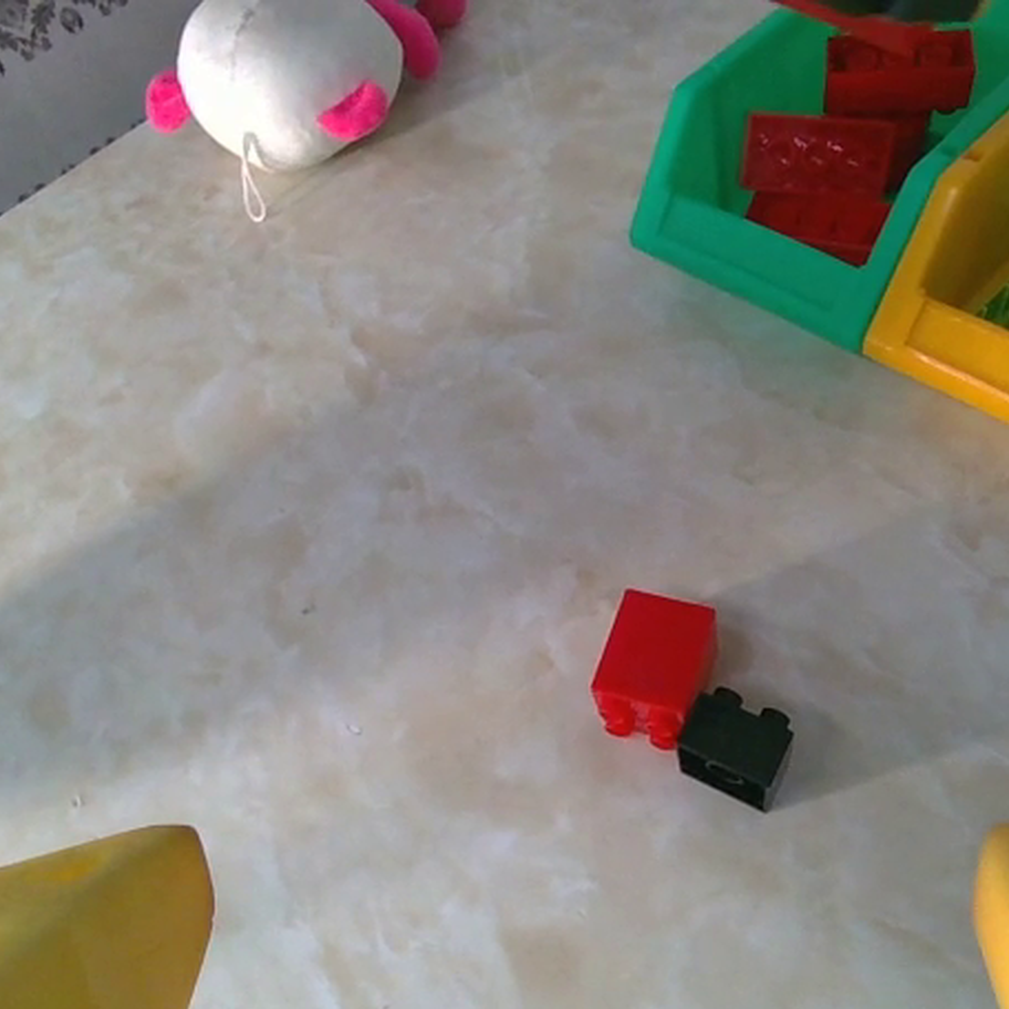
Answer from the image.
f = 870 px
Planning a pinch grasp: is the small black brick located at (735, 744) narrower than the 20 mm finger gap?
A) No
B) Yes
A
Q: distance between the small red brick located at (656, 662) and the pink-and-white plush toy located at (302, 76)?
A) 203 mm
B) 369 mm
B
